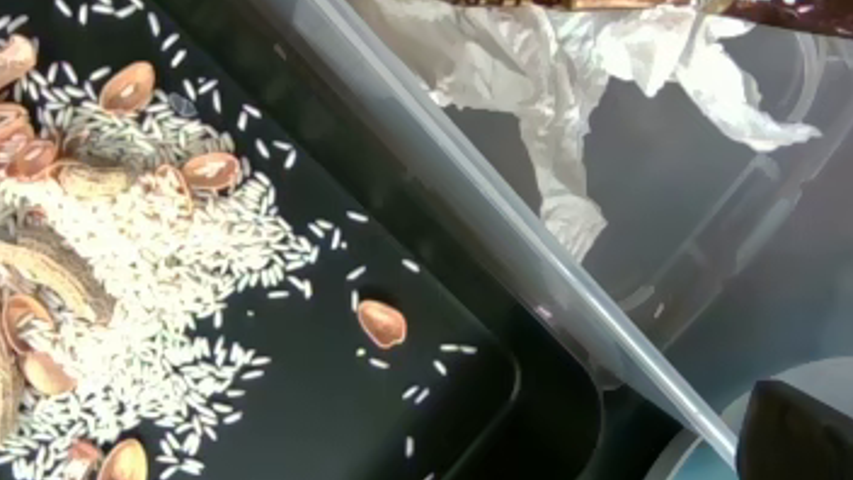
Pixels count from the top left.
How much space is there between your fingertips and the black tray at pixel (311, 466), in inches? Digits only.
7.6
